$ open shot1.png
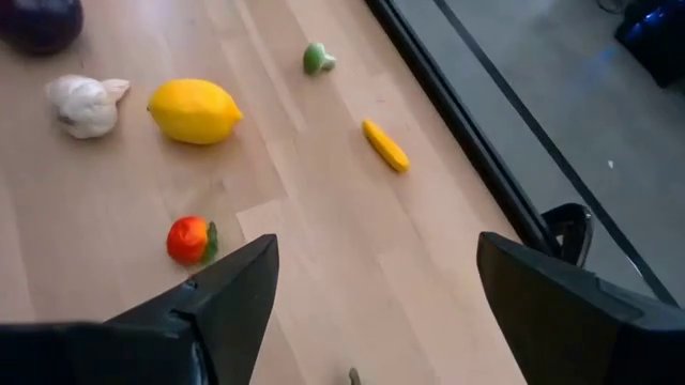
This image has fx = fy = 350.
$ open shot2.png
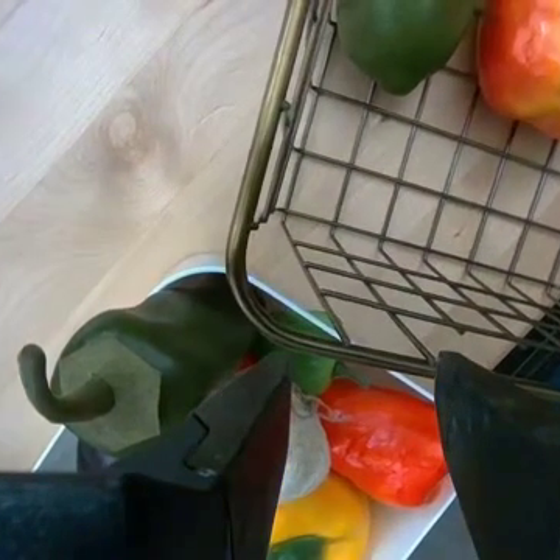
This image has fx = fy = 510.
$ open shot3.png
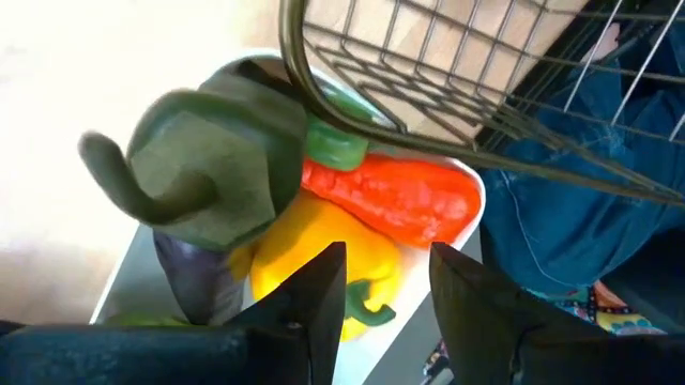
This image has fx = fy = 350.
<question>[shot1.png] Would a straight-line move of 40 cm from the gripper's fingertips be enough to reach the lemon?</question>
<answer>yes</answer>
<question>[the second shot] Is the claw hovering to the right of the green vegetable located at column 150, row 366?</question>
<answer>yes</answer>
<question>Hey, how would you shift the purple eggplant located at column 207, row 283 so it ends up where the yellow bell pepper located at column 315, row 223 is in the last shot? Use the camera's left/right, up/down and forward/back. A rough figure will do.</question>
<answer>right: 5 cm, up: 3 cm, forward: 1 cm</answer>
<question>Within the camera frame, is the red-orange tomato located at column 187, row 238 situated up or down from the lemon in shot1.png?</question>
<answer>down</answer>
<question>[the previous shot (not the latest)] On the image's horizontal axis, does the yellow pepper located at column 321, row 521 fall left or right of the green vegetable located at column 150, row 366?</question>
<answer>right</answer>
